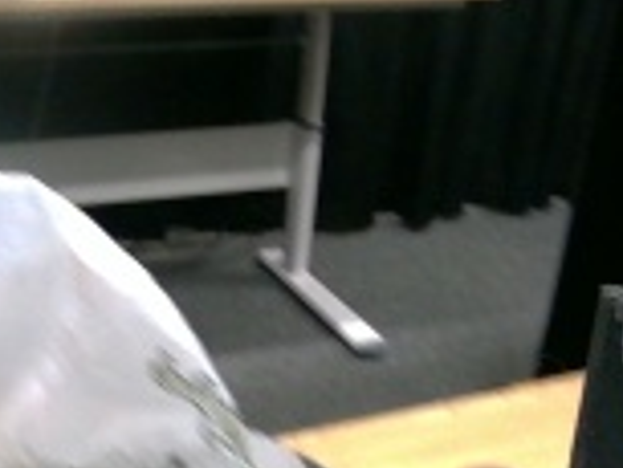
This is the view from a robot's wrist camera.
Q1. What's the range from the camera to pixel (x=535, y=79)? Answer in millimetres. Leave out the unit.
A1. 2458

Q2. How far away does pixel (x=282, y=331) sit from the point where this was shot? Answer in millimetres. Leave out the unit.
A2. 1871

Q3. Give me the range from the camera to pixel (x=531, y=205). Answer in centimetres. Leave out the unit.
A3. 262.7

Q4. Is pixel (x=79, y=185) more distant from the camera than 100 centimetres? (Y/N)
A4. Y

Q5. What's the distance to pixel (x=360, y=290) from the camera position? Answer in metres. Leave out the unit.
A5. 2.087

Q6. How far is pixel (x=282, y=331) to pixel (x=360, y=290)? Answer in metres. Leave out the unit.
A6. 0.283

